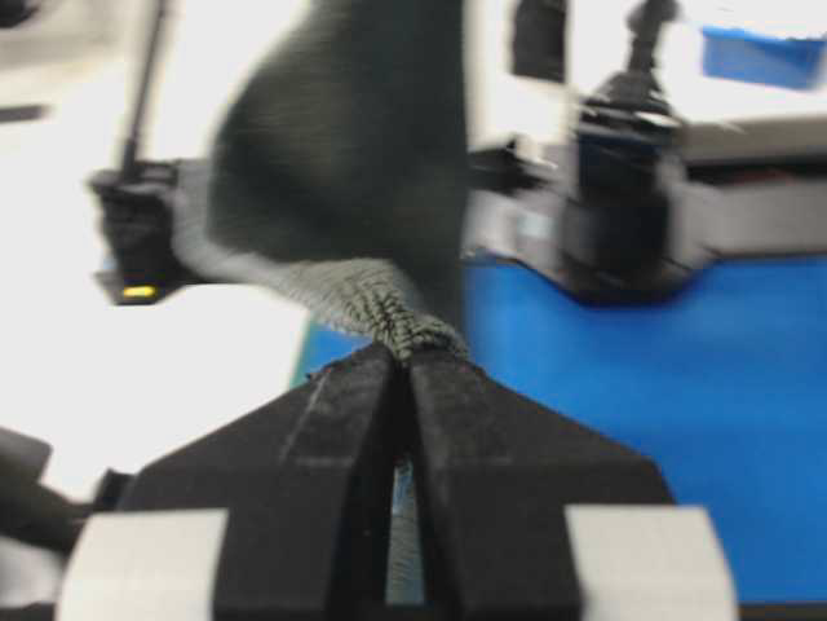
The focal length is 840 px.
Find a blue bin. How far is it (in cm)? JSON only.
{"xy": [737, 54], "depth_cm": 113.2}
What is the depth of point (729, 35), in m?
1.119
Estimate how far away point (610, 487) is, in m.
0.083
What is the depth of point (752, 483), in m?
0.683
